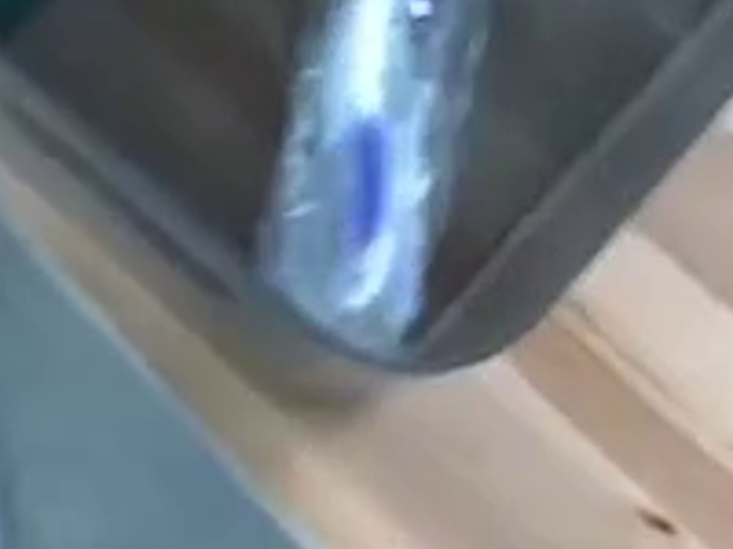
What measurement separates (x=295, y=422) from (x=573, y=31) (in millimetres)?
112

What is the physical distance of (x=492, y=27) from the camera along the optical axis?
0.292m

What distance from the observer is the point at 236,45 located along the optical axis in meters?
0.279

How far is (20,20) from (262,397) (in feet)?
0.339

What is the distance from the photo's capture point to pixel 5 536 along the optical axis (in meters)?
0.234

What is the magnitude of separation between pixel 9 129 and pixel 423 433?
114mm

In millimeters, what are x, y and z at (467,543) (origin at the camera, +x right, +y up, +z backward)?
(21, -57, -259)

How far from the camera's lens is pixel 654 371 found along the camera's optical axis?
0.278 meters

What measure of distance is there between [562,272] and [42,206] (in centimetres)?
11.6

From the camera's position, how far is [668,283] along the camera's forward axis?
0.284m

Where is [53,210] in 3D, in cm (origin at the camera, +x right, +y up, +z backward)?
(-6.9, 1.5, -25.9)

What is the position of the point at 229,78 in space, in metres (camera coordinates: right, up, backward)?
(-0.032, 0.045, -0.276)

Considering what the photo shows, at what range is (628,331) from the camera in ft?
0.916

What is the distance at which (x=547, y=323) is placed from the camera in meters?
0.276

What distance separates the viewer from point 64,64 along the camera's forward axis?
0.269 meters

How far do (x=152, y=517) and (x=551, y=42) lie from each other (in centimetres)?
14.2

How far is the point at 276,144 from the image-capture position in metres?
0.274
